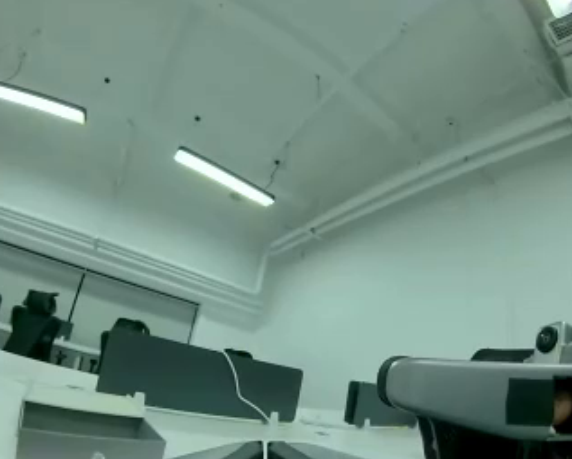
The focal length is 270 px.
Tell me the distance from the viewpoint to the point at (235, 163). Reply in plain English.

The depth is 3.6 m.

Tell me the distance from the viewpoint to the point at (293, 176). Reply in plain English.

The depth is 3.6 m.

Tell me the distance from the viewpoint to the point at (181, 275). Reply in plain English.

The depth is 3.5 m.

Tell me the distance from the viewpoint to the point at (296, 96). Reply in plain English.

The depth is 2.7 m.

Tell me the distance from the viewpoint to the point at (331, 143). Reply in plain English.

The depth is 3.1 m.

